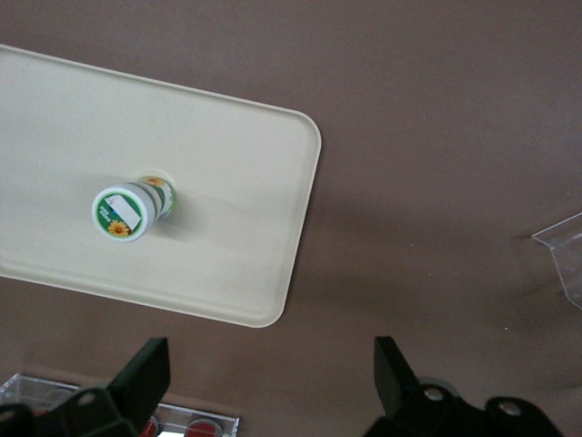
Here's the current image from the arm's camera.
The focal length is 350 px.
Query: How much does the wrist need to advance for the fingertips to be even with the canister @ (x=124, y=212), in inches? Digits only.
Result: 7.1
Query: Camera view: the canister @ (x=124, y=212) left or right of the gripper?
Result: left
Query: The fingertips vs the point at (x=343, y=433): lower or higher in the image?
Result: higher
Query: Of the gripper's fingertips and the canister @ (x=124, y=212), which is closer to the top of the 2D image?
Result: the canister @ (x=124, y=212)
